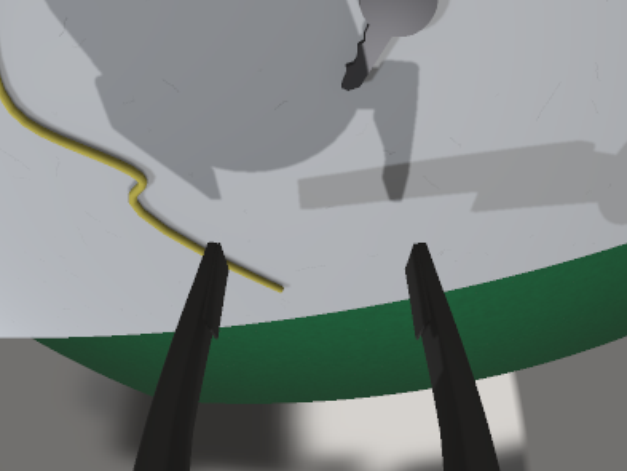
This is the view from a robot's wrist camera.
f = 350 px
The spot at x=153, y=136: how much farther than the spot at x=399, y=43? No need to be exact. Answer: 3 centimeters.
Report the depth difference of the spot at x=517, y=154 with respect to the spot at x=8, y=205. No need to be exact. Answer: -3 centimeters.
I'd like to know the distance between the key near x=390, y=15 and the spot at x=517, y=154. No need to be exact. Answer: 8 centimeters.
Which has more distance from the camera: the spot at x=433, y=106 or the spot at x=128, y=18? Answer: The spot at x=433, y=106.
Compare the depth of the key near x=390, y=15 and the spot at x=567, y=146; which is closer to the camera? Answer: The key near x=390, y=15.
